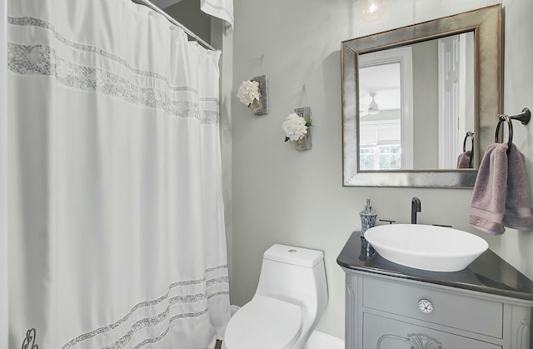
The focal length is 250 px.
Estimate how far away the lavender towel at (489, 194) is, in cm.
97.7
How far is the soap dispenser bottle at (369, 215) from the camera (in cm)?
136.3
